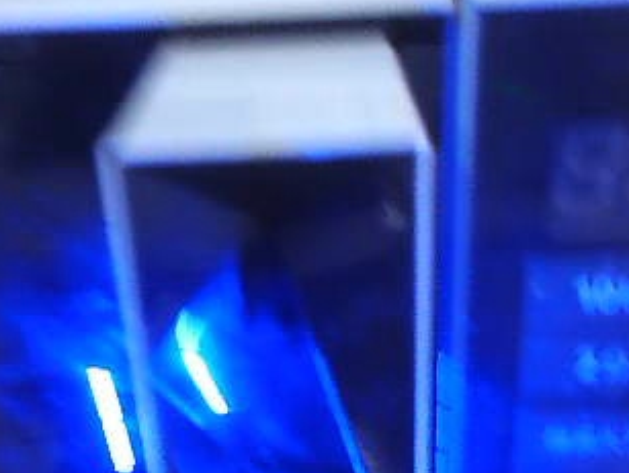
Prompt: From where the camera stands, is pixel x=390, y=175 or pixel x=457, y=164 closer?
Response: pixel x=390, y=175

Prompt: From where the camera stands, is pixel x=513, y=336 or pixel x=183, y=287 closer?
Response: pixel x=183, y=287

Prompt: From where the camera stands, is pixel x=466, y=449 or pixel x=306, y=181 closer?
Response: pixel x=306, y=181

